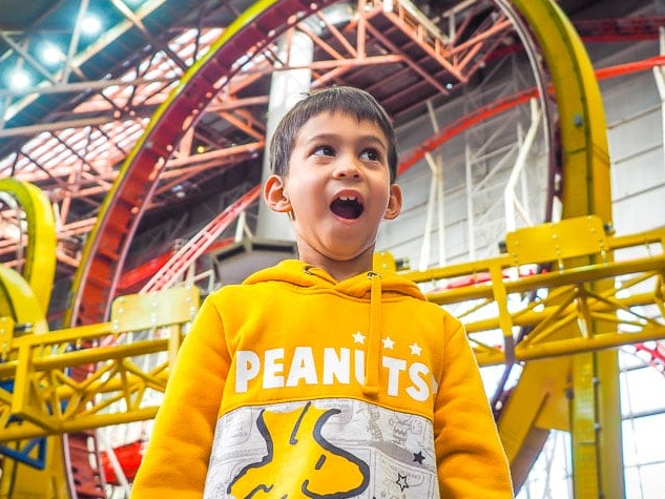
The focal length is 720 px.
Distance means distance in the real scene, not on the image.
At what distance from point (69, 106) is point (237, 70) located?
8.87 m

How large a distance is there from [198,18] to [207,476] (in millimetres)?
14225

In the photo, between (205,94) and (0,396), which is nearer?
(0,396)

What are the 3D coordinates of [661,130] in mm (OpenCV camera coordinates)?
(6331, -2285, 13754)

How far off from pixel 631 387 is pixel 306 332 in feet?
41.5

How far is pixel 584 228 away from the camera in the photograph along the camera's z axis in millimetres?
5218

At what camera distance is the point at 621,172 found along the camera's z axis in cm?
1397

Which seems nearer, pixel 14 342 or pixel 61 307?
pixel 14 342

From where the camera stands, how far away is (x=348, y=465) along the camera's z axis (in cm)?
125

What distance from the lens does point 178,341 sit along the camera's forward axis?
6.09m

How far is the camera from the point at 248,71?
13.9m

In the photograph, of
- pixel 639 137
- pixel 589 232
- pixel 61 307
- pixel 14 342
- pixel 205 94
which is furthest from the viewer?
pixel 61 307

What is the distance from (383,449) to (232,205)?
18.0 m

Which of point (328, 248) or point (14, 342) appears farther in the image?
point (14, 342)

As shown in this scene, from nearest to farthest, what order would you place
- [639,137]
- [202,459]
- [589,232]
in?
[202,459] < [589,232] < [639,137]

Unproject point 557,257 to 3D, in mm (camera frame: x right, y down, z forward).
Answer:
(1642, 61, 5229)

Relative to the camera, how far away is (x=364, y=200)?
1504 millimetres

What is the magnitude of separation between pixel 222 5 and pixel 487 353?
10.7m

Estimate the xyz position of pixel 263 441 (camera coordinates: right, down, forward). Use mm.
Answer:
(-125, 347, 1304)

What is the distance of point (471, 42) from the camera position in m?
16.2

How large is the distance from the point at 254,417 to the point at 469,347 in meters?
0.53

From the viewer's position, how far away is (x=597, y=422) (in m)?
4.80

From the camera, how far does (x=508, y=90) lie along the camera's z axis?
55.9ft
